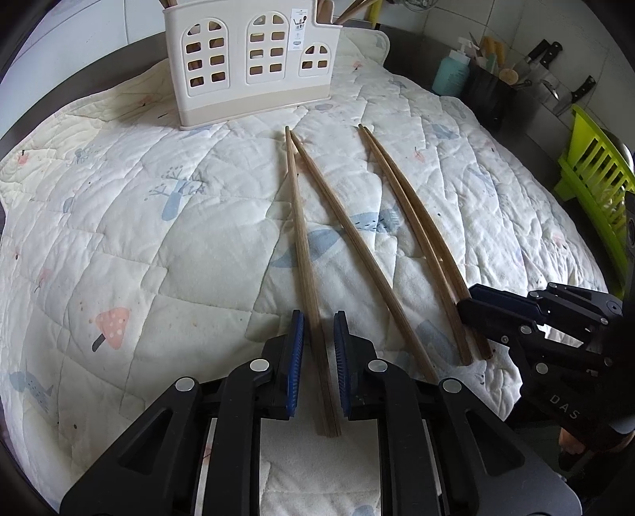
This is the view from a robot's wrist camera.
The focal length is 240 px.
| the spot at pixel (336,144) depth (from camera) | 8.3 inches |
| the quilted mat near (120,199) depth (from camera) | 5.9 inches |
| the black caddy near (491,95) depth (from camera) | 12.6 inches |
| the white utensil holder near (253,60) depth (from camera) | 7.1 inches |
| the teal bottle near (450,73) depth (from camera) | 13.9 inches |
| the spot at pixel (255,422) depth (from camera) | 2.2 inches |
